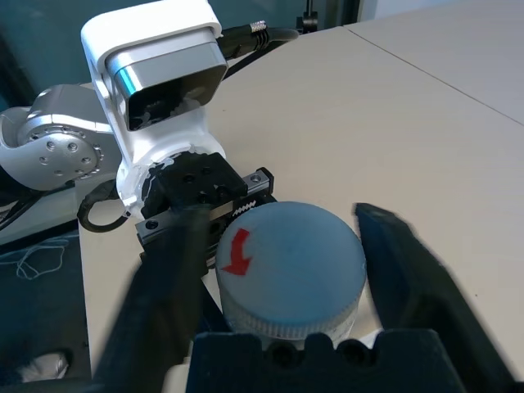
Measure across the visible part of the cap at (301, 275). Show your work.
True size ≈ 5.0 cm
Endpoints: (216, 275), (366, 275)
Size in pixels = 366 - 216 = 150 px
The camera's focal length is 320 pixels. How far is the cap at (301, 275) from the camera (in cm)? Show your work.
Distance from the camera = focal length × true size / size in pixels = 320 × 5.0 / 150 = 10.7 cm
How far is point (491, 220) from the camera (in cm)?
35.7
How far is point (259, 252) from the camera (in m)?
0.112
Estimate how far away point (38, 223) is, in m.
1.160
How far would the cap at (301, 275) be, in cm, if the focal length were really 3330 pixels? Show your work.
Distance from the camera = focal length × true size / size in pixels = 3330 × 5.0 / 150 = 111.0 cm
